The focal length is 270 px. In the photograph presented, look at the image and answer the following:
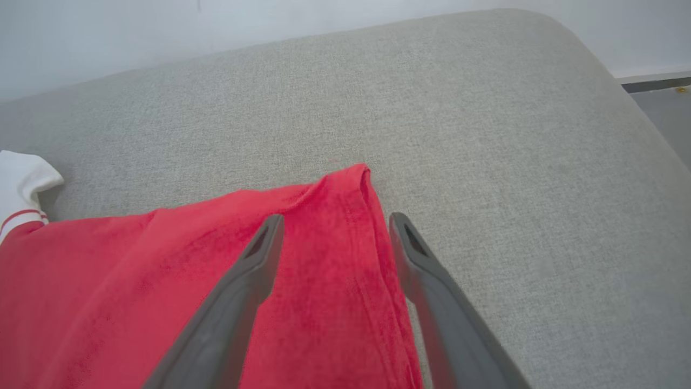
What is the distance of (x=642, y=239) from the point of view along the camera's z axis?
18.0 cm

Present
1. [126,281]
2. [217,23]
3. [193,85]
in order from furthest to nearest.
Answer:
[217,23] > [193,85] > [126,281]

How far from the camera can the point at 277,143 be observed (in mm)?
227

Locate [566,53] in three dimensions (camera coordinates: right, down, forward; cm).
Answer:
(23.2, -17.1, 27.0)

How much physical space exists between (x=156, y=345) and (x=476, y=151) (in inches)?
10.51

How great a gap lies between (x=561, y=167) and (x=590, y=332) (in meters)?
0.121

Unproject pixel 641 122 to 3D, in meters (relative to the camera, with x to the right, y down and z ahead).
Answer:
(0.266, -0.083, 0.226)

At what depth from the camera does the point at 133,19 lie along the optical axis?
387 mm

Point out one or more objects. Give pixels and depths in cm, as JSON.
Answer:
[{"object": "red cloth garment", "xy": [162, 281], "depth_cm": 18.5}]

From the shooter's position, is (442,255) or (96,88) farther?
(96,88)

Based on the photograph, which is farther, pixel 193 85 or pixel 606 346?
pixel 193 85

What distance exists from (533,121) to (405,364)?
221mm

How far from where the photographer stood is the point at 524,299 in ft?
0.547

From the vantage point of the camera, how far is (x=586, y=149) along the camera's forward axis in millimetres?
211

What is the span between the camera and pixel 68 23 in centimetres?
37.4

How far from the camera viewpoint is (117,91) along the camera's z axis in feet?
0.957

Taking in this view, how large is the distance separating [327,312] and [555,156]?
0.214 metres

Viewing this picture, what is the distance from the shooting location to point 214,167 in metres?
0.221
